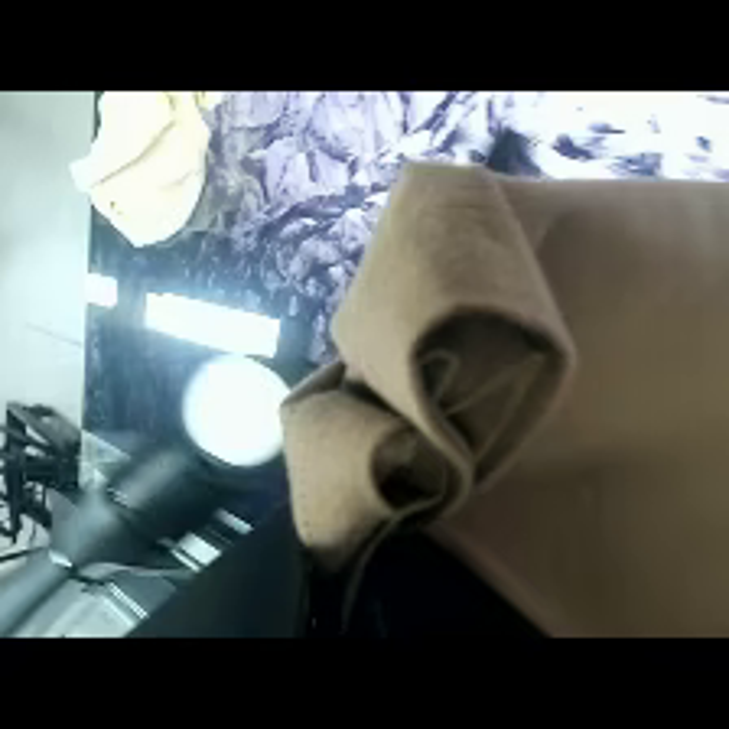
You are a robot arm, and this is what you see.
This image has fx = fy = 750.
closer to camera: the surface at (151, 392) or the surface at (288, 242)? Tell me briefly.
Looks like the surface at (288, 242).
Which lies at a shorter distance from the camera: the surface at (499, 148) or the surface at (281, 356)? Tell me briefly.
The surface at (499, 148) is in front.
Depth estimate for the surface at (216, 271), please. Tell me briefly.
Maybe 766 mm.
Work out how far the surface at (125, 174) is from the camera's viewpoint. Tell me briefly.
Estimated at 781 mm.
